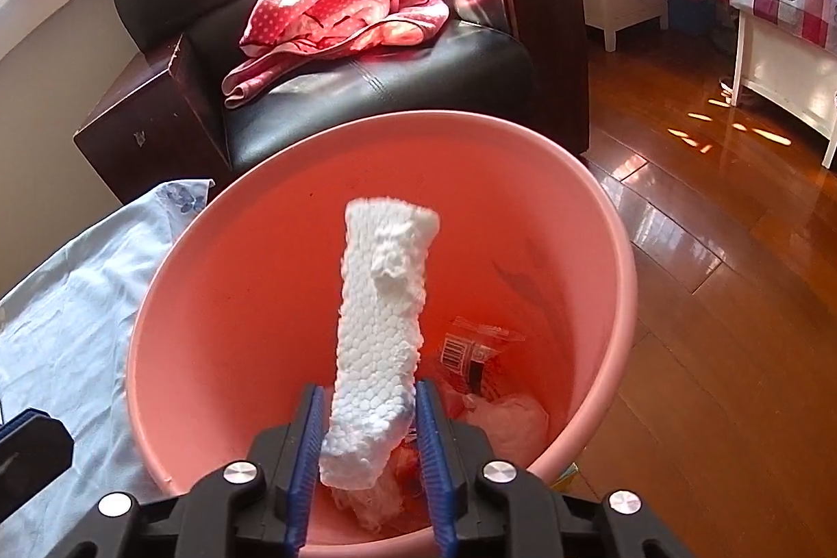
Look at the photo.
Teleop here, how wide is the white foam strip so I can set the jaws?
Around 2.5cm
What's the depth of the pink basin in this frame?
Around 12.3cm
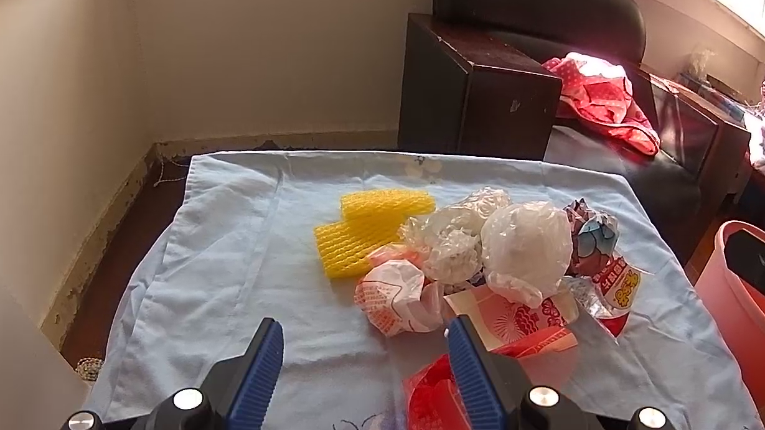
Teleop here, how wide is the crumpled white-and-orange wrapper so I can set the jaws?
Around 5.6cm
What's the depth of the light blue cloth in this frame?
Around 30.6cm
